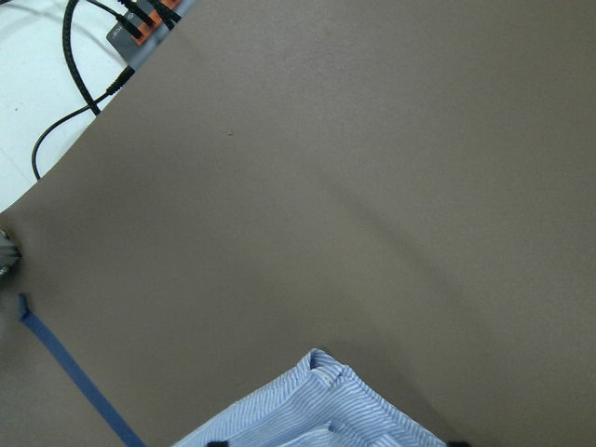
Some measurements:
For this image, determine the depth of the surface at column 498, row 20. 0.252 m
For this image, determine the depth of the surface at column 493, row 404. 0.237 m
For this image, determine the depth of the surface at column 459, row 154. 0.251 m
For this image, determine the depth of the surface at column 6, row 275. 0.298 m
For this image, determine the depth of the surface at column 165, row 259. 0.280 m
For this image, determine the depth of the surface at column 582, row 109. 0.240 m
